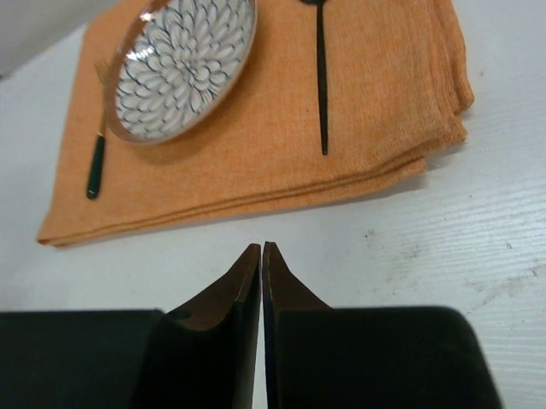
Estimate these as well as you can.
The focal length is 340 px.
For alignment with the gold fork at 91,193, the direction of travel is left.
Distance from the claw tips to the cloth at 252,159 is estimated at 147 mm.
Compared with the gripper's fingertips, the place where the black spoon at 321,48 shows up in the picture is higher.
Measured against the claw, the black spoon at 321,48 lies right.
